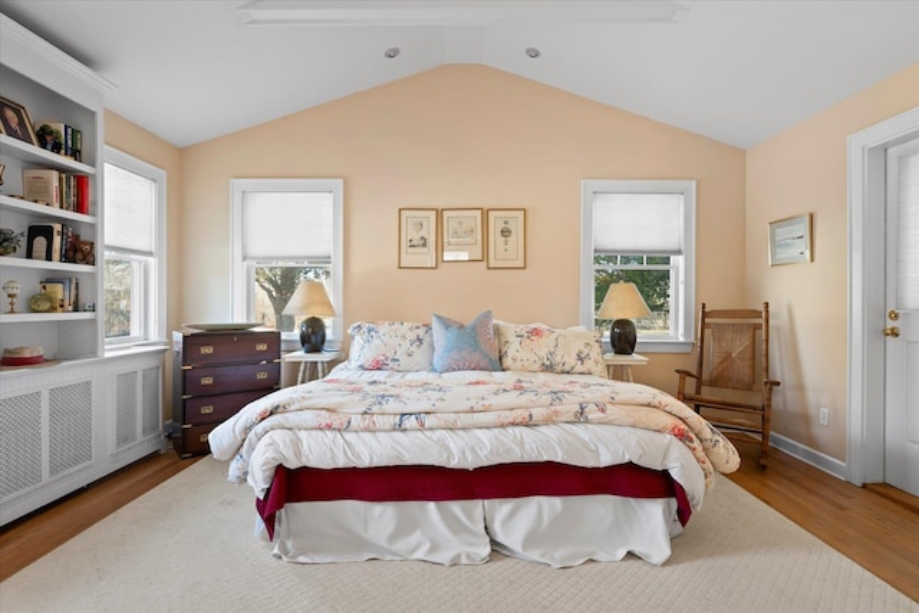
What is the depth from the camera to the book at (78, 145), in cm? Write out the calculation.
Opposite edges: (77, 129), (77, 161)
True size across the line of sight ≈ 19.8 cm
Size in the image = 161 − 129 = 32 px
Focal length ≈ 450 px
Depth = focal length × true size ÷ size in the image = 450 × 19.8 ÷ 32 = 278.4 cm
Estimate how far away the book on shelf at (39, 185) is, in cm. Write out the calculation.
Opposite edges: (41, 168), (41, 204)
True size across the line of sight ≈ 20.4 cm
Size in the image = 204 − 168 = 36 px
Depth = focal length × true size ÷ size in the image = 450 × 20.4 ÷ 36 = 255.0 cm
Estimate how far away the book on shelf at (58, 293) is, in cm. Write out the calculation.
Opposite edges: (40, 290), (78, 290)
True size across the line of sight ≈ 23.0 cm
Size in the image = 78 − 40 = 38 px
Depth = focal length × true size ÷ size in the image = 450 × 23.0 ÷ 38 = 272.4 cm
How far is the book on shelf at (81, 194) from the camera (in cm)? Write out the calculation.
Opposite edges: (81, 175), (83, 214)
True size across the line of sight ≈ 24.4 cm
Size in the image = √((83 − 81)² + (214 − 175)²) = 39 px
Depth = focal length × true size ÷ size in the image = 450 × 24.4 ÷ 39 = 281.5 cm
